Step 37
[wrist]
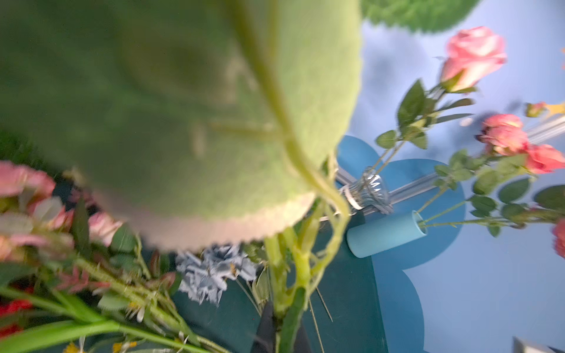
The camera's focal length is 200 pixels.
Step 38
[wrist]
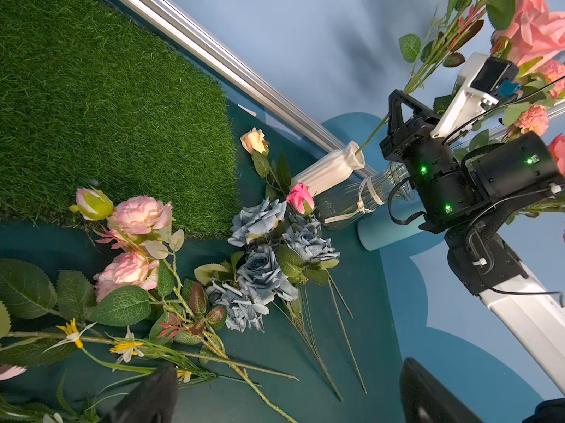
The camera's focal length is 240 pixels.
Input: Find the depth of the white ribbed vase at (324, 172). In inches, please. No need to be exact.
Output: ~18 inches.
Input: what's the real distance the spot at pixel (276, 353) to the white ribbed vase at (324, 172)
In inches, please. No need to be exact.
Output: ~12 inches.
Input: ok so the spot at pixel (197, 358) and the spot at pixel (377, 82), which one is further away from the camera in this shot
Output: The spot at pixel (377, 82).
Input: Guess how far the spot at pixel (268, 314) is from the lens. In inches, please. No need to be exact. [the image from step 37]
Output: ~3 inches.
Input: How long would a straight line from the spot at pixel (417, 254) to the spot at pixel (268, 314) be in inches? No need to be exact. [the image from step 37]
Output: ~29 inches.
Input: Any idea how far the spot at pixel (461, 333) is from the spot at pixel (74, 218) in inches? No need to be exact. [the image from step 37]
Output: ~33 inches.
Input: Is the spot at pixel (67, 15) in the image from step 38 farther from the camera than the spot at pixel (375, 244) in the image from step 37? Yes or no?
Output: No.
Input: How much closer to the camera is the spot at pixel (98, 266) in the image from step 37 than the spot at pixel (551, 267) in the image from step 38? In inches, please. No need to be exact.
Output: 12 inches.
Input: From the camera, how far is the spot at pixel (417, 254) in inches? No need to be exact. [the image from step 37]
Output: ~25 inches.
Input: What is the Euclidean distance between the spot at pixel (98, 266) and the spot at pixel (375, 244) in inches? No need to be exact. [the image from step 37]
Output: ~24 inches.
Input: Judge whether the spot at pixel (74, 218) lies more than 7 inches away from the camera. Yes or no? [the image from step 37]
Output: Yes.
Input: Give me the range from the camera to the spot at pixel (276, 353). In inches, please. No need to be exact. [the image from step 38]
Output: ~15 inches.
